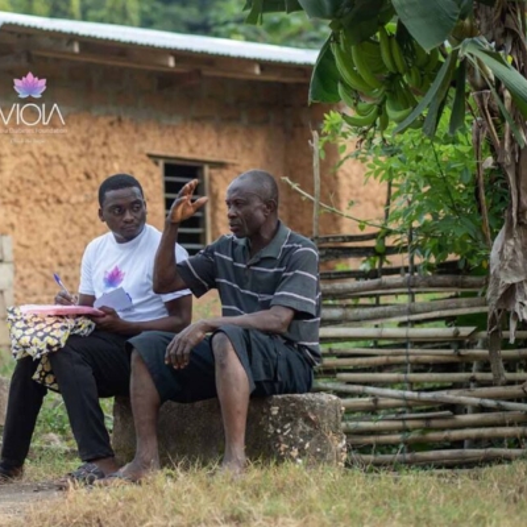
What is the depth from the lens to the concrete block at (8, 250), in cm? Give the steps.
Edge pixels: (6, 235), (8, 262)
True size across the line of sight: about 21.9 cm
Size in pixels = sqrt((8 - 6)^2 + (262 - 235)^2) = 27 px
Focal length: about 1310 px
Distance = focal length * true size / size in pixels = 1310 * 21.9 / 27 = 1062.6 cm
